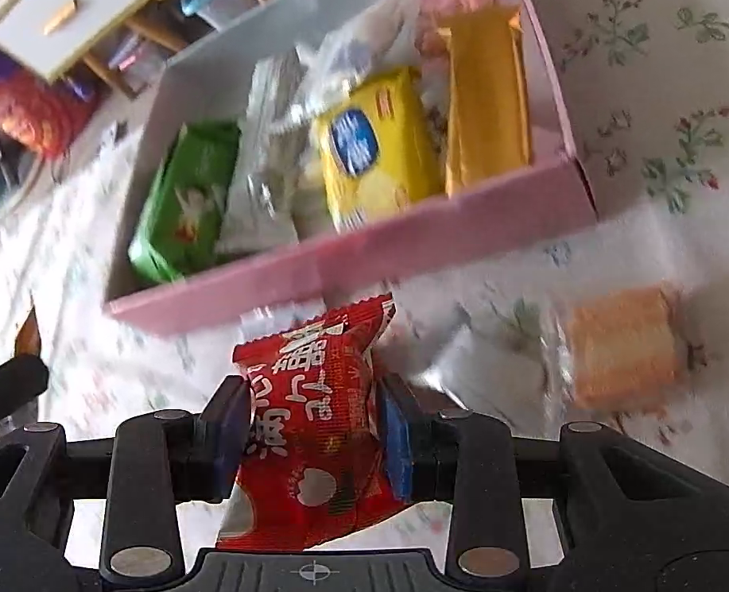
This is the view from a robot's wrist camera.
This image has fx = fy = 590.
Please compute the straight-line distance between the spot at pixel (x=184, y=17) and the spot at pixel (x=715, y=20). Use m. Number only.
=> 1.19
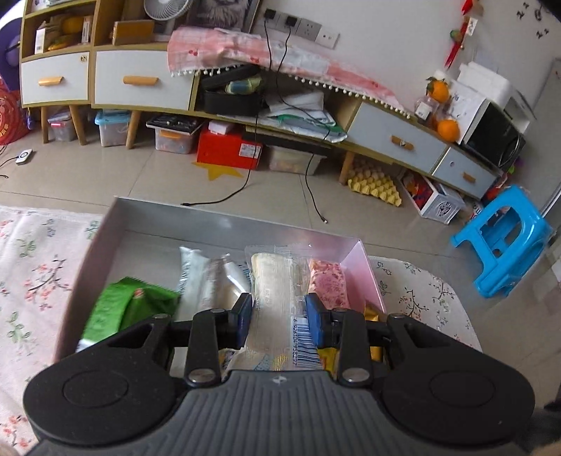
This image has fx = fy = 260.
Please compute the straight-line distance between the spot at pixel (x=177, y=261) and the spot at pixel (x=406, y=204). Use m. Number only.
=> 1.21
